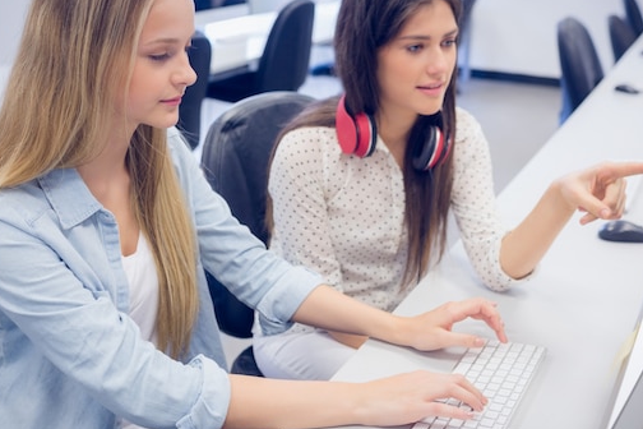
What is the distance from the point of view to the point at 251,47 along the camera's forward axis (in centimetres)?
341

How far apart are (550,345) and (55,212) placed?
2.21 feet

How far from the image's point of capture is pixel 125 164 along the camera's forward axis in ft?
3.52

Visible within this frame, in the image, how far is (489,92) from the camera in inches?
213

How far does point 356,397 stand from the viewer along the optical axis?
879mm

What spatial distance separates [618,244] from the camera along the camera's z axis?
1.42 m

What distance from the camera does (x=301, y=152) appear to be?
1.28 metres

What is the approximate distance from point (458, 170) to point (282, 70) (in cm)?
198

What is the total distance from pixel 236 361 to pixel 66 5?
2.50 ft

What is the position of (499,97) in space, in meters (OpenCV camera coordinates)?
(1.24, -0.81, 5.30)

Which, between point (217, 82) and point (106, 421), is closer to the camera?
point (106, 421)

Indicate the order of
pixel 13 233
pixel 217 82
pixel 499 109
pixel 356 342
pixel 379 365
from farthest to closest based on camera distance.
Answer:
pixel 499 109
pixel 217 82
pixel 356 342
pixel 379 365
pixel 13 233

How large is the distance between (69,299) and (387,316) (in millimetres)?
443

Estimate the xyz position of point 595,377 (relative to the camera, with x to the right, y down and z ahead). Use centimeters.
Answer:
(35, 21, 98)

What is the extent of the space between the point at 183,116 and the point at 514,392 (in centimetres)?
198

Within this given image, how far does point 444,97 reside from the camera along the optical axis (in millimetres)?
1345

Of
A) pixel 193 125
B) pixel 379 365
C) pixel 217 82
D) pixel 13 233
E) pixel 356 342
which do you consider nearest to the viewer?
pixel 13 233

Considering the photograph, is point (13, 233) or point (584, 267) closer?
point (13, 233)

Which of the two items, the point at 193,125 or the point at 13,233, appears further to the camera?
the point at 193,125

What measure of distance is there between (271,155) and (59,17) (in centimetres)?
57

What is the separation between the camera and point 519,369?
0.98m

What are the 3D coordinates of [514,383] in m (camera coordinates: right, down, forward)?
(0.24, 0.21, 0.94)

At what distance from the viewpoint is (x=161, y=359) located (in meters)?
0.87
